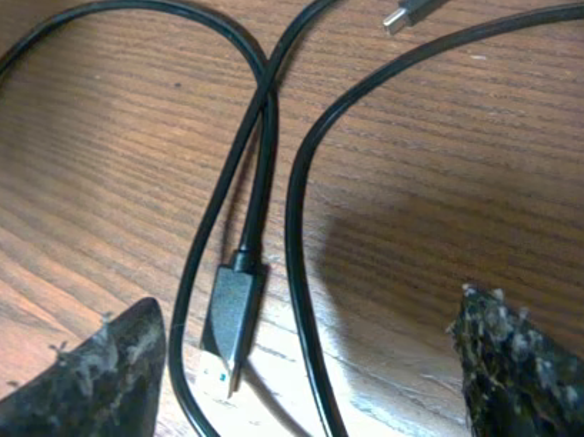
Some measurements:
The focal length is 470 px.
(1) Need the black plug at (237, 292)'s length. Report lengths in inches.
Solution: about 1.8 inches
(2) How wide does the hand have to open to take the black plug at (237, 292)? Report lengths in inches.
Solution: about 0.6 inches
